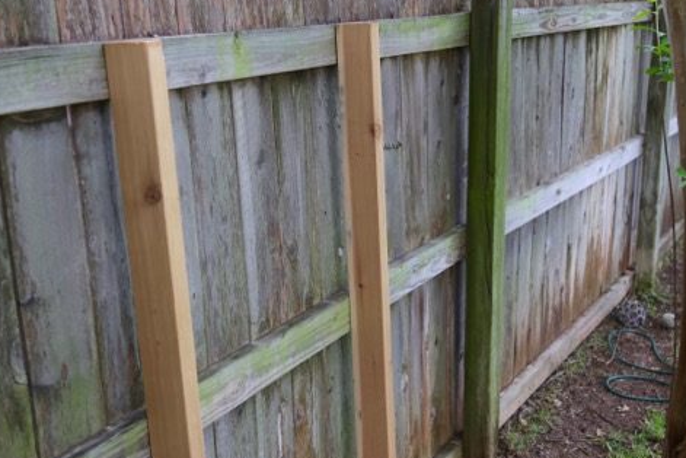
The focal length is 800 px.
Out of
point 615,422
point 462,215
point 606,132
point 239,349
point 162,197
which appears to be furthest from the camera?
point 606,132

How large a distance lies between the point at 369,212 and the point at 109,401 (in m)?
0.96

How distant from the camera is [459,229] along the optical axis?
125 inches

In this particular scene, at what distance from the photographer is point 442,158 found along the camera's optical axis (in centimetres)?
302

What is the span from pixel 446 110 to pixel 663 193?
337cm

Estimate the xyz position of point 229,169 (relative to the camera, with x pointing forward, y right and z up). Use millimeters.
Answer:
(2024, -287, 149)

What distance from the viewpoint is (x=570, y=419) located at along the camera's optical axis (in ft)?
13.0

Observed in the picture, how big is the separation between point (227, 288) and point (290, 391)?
459 mm

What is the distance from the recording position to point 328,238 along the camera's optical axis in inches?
96.1

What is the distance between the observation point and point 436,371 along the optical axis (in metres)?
3.22

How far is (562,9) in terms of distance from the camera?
3.70 metres

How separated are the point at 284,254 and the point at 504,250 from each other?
1412 millimetres

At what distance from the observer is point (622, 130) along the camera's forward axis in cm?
496

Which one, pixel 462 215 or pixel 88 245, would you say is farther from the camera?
pixel 462 215

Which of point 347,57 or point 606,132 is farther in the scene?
point 606,132

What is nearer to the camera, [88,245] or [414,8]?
[88,245]

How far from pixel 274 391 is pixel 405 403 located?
86 centimetres

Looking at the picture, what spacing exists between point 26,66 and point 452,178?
1956 mm

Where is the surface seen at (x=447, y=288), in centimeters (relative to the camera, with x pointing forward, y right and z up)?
(321, 42, -24)

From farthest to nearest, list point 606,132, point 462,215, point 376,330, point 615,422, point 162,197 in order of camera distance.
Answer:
point 606,132 > point 615,422 > point 462,215 > point 376,330 > point 162,197

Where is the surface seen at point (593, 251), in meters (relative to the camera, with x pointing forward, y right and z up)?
(4.83, 1.51, -0.14)

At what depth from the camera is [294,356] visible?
2304 mm

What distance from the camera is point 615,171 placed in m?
4.92
